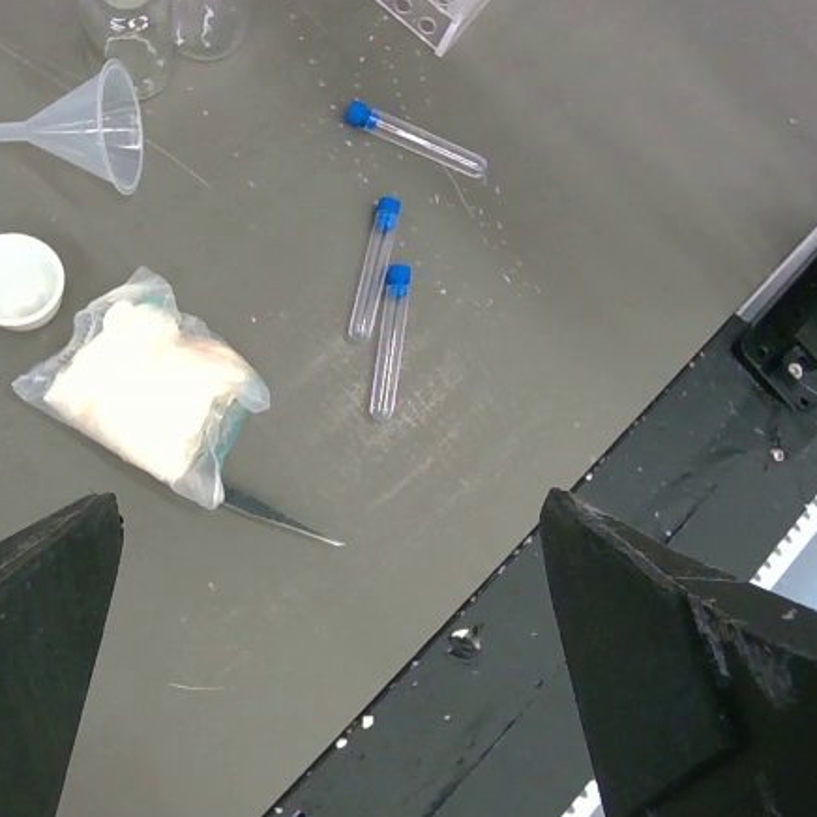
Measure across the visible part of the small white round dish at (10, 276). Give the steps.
True size ≈ 4.6 cm
Opposite edges: (2, 326), (20, 234)
Size in pixels = √((20 − 2)² + (326 − 234)²) = 94 px
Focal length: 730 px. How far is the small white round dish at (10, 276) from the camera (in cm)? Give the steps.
Distance = focal length × true size ÷ size in pixels = 730 × 4.6 ÷ 94 = 35.7 cm
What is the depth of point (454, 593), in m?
0.399
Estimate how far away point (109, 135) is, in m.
0.365
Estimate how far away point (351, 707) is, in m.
0.380
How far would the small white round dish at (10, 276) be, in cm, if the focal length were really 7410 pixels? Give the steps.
Distance = focal length × true size ÷ size in pixels = 7410 × 4.6 ÷ 94 = 362.6 cm
